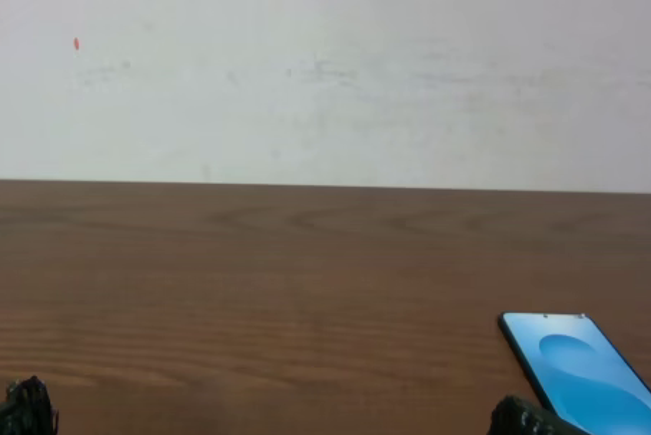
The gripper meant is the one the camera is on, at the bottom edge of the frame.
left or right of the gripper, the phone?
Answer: Right.
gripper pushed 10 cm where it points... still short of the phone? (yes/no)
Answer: Yes.
